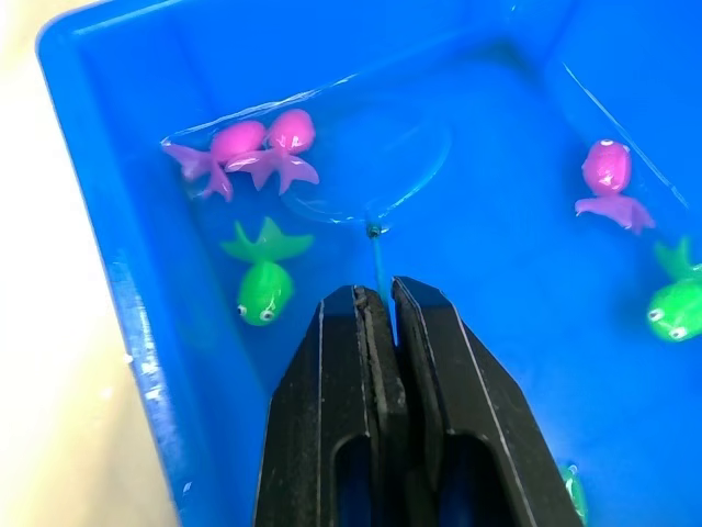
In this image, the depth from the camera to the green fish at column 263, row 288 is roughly 15.5 centimeters.
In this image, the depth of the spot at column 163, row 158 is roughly 18.4 centimeters.
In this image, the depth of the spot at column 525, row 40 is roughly 20.4 centimeters.
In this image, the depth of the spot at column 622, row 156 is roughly 17.3 centimeters.
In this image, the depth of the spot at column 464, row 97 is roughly 20.1 centimeters.
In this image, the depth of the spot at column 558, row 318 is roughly 16.2 centimeters.
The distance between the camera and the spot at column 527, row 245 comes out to 17.3 centimeters.
